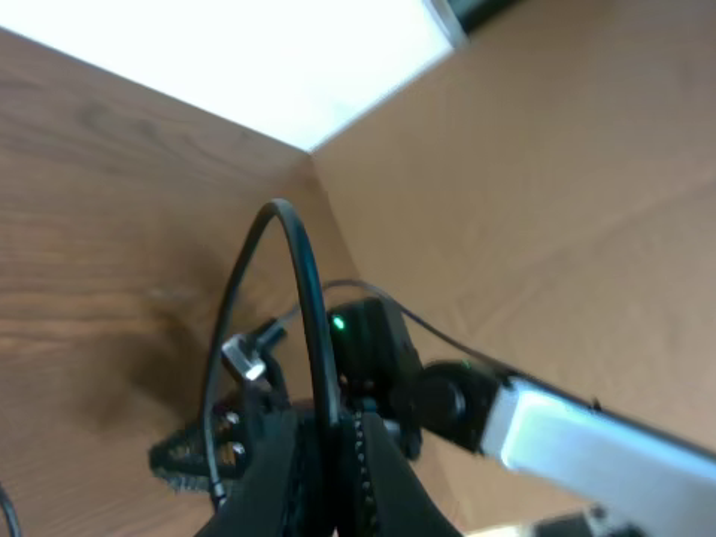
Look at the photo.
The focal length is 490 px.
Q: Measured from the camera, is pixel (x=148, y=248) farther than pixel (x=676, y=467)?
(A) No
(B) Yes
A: (B)
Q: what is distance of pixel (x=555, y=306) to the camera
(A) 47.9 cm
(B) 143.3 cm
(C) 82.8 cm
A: (C)
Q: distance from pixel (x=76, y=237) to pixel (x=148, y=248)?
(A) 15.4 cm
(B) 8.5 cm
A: (B)
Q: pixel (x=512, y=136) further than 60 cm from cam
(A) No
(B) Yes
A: (B)
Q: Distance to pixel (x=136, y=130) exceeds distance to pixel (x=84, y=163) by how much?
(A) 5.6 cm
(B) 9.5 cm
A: (B)
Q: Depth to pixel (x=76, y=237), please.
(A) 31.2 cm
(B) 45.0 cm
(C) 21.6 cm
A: (B)
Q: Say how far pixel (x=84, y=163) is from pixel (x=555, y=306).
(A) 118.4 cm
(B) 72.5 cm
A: (B)
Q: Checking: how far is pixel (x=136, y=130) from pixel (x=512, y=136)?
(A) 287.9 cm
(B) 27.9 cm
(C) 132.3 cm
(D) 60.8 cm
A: (D)
